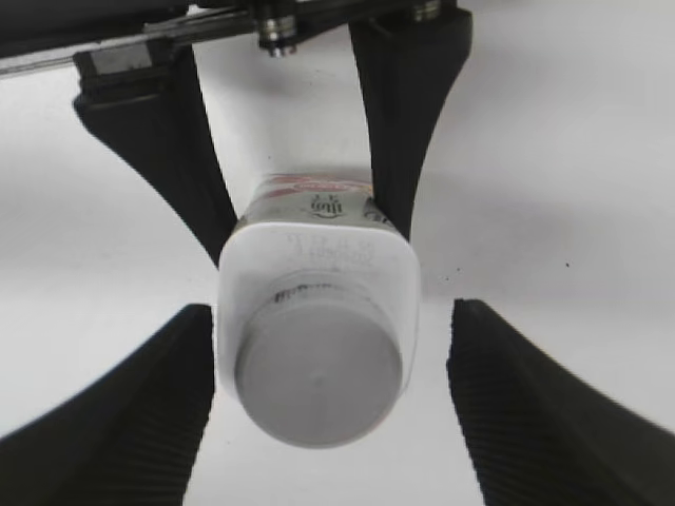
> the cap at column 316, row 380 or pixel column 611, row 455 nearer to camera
pixel column 611, row 455
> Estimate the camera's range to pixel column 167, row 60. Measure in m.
0.130 m
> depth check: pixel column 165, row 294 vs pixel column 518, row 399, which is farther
pixel column 165, row 294
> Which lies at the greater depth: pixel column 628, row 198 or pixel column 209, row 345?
pixel column 628, row 198
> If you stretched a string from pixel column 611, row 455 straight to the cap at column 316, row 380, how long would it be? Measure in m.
0.063 m
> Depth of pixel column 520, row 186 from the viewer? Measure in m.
0.235 m
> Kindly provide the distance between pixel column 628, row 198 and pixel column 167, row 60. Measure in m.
0.206 m
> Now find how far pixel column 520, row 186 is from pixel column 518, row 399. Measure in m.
0.167 m
